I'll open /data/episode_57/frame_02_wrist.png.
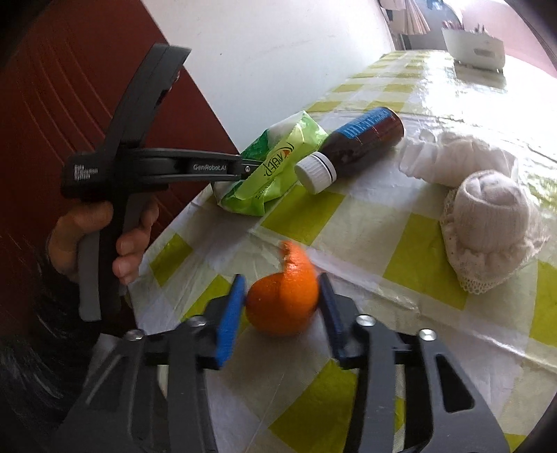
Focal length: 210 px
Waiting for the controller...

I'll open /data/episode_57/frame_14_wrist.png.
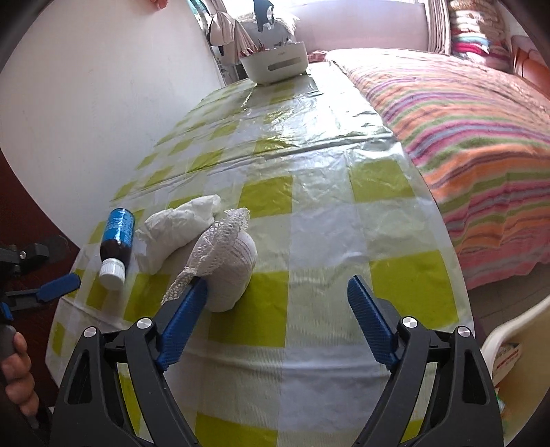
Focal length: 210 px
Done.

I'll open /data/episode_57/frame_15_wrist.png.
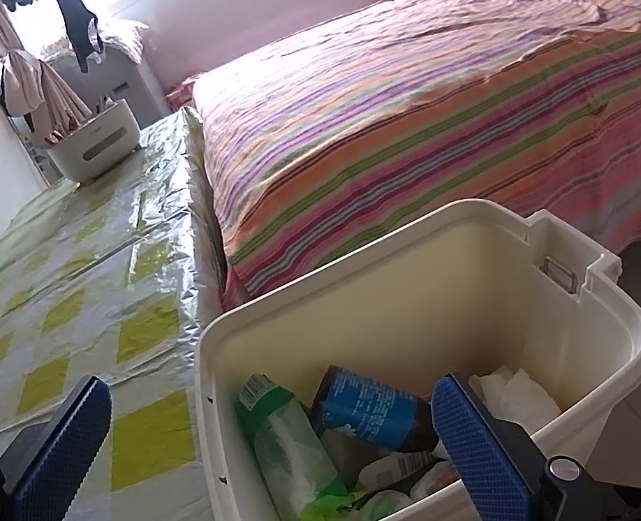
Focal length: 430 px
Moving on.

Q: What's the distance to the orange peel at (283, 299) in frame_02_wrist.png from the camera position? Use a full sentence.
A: Relative to the camera, the orange peel at (283, 299) in frame_02_wrist.png sits at a depth of 9.8 centimetres.
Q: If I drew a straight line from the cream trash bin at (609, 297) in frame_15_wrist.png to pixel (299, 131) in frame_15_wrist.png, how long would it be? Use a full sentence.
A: The straight-line distance between the cream trash bin at (609, 297) in frame_15_wrist.png and pixel (299, 131) in frame_15_wrist.png is 40.7 centimetres.
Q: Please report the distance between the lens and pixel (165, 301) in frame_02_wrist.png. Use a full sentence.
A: In camera coordinates, pixel (165, 301) in frame_02_wrist.png has a depth of 19.8 centimetres.
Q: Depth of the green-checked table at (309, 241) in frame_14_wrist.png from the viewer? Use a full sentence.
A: The estimated depth of the green-checked table at (309, 241) in frame_14_wrist.png from the camera is 15.9 centimetres.
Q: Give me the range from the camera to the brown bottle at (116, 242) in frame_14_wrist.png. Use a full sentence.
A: Measured from the camera, the brown bottle at (116, 242) in frame_14_wrist.png is 19.4 centimetres away.
